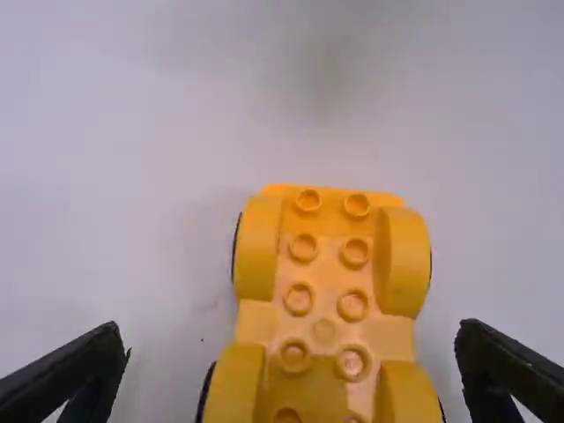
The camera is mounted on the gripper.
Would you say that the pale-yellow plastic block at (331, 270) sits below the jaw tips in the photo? No.
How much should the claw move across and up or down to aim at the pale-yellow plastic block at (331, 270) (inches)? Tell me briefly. Just 0.5 inches right and 0.4 inches up.
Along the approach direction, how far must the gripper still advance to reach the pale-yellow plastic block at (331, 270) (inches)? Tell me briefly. About 0.7 inches.
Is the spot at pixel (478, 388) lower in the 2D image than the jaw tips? Yes.
